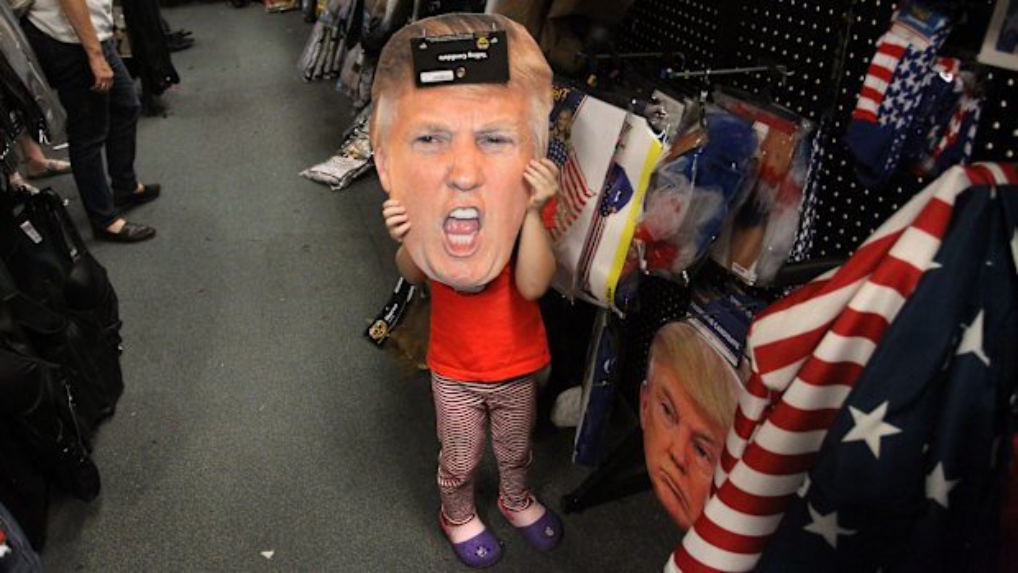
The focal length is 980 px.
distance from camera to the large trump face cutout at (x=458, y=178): 1.69 m.
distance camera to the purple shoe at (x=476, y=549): 2.20 m.
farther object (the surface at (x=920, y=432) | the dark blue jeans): The dark blue jeans.
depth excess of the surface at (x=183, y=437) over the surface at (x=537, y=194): 0.88 m.
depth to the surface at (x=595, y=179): 1.79 m.
